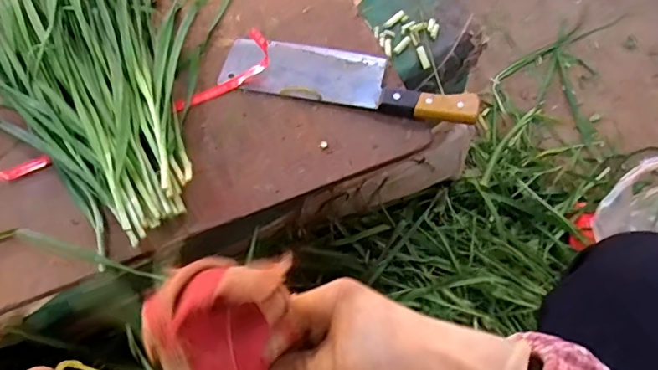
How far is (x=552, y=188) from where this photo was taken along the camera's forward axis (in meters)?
0.878

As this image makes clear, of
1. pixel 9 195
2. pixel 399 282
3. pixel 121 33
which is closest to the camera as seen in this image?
pixel 9 195

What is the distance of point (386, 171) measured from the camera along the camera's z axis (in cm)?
68.9

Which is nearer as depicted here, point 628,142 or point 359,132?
point 359,132

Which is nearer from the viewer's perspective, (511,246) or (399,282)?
(399,282)

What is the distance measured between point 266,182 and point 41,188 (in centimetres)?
21.8

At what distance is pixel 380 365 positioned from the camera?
289mm

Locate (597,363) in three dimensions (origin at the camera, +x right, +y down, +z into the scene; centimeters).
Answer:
(16.5, 11.0, 30.8)

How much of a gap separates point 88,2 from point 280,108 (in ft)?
0.848

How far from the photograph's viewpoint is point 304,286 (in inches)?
24.64

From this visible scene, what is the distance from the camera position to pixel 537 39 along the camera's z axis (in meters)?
1.108

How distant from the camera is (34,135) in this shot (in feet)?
1.613

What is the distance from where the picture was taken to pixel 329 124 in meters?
0.511

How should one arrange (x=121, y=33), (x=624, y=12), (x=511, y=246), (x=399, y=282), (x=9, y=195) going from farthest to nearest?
(x=624, y=12) > (x=511, y=246) > (x=399, y=282) > (x=121, y=33) > (x=9, y=195)

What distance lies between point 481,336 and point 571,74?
0.804 m

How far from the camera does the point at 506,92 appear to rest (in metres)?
0.990

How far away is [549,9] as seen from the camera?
42.58 inches

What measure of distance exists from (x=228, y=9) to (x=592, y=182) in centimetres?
68.7

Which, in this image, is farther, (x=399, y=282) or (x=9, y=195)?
(x=399, y=282)

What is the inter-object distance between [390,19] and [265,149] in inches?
9.07

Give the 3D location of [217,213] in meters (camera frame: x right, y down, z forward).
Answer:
(-0.105, 0.027, 0.473)

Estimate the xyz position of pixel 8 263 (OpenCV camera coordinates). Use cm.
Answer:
(-28.7, 7.0, 44.9)

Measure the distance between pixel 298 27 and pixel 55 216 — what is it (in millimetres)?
322
